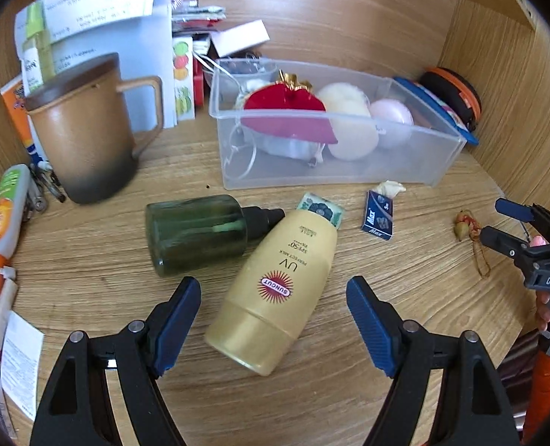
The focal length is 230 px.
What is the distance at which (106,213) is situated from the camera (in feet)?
0.52

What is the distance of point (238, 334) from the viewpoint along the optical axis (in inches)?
3.86

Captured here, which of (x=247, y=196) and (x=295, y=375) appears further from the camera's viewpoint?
(x=247, y=196)

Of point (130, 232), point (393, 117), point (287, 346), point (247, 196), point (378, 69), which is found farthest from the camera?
point (378, 69)

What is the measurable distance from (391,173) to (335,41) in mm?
288

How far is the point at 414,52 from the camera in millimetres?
326

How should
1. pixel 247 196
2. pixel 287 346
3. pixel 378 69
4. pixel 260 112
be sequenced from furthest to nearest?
pixel 378 69
pixel 247 196
pixel 260 112
pixel 287 346

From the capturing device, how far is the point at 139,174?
0.621 ft

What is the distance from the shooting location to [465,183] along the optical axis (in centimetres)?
26.2

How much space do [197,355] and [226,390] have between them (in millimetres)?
26

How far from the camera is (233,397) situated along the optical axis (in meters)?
0.10

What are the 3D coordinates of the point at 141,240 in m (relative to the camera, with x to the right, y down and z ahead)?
(-0.098, 0.013, 0.148)

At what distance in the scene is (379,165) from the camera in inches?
7.69

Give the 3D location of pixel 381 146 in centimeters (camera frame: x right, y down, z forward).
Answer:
(9.1, -6.5, 17.4)

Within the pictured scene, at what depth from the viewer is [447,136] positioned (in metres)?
0.17

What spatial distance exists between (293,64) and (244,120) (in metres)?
0.17

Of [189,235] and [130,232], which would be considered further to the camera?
[130,232]

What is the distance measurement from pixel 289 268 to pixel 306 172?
0.10 metres

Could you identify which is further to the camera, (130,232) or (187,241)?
(130,232)

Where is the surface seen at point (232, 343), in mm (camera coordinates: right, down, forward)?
(-20, 56, 95)

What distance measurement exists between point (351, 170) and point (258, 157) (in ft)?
0.29

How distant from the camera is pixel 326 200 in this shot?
0.581 feet

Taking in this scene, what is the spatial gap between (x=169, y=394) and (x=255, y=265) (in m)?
0.09
